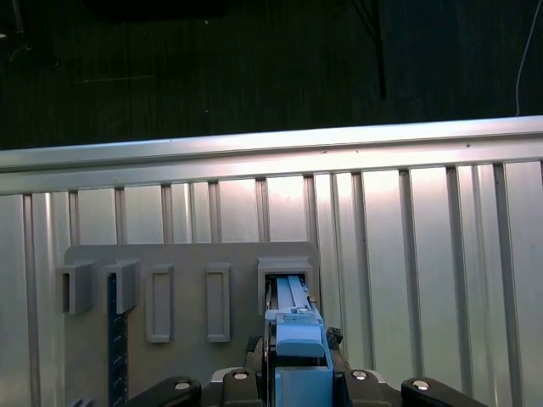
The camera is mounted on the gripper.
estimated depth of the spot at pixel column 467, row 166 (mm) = 280
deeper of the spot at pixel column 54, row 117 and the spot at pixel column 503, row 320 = spot at pixel column 54, row 117
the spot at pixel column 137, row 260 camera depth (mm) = 271
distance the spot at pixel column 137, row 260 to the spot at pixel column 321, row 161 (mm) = 170
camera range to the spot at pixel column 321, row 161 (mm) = 280
